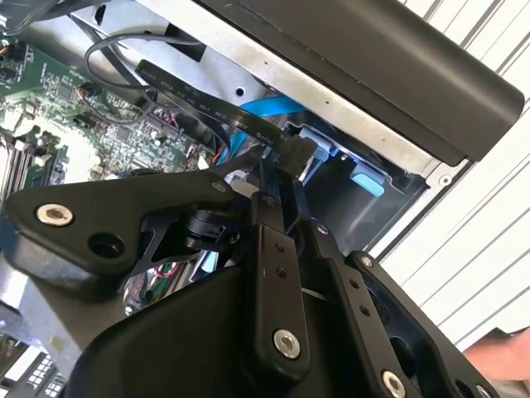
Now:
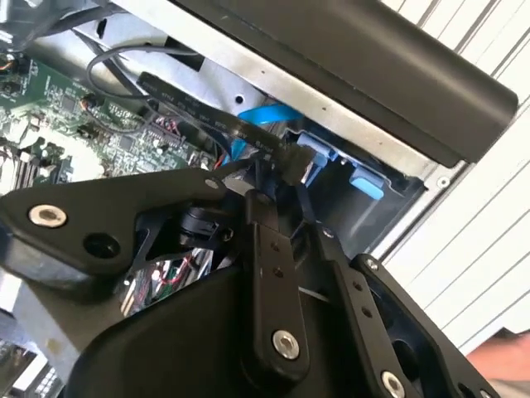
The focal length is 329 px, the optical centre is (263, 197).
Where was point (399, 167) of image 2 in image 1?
[401, 164]
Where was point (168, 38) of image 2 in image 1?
[169, 26]
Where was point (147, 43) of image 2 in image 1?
[147, 31]
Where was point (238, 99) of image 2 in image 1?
[238, 91]
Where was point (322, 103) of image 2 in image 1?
[325, 96]
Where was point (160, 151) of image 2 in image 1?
[157, 143]
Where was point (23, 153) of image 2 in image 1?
[18, 142]
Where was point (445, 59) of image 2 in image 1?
[450, 54]
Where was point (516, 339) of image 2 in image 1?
[507, 339]
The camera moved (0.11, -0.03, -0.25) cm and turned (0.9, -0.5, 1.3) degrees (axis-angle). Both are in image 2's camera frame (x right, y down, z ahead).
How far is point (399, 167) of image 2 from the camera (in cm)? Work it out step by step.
In image 1: (401, 164)
Lens distortion: small
With the camera's turn undone = (401, 164) rotated by (-0.9, 0.5, -1.3) degrees = (403, 166)
Parallax in x = 403 - 399 = 4 px, too small to triangulate
Depth by eye ≈ 14.3 cm
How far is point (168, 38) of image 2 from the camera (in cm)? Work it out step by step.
In image 1: (169, 26)
Lens distortion: small
With the camera's turn undone = (169, 26) rotated by (-0.9, 0.5, -1.3) degrees = (169, 35)
Parallax in y = 35 - 38 = -3 px, too small to triangulate
Depth by eye ≈ 19.5 cm
